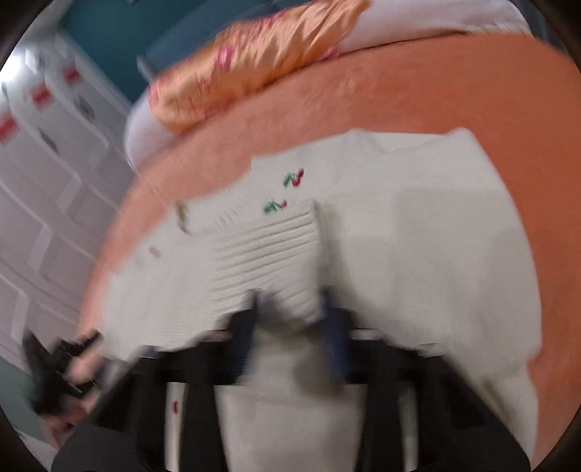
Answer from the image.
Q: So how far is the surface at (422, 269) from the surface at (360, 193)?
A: about 6.2 cm
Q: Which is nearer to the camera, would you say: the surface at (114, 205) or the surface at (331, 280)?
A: the surface at (331, 280)
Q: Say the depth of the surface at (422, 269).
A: about 8.8 cm
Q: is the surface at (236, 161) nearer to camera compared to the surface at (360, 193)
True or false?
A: false
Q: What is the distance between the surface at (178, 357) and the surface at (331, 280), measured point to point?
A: about 8.0 cm
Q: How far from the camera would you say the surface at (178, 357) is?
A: about 6.3 cm
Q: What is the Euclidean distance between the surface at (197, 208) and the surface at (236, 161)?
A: about 9.7 cm
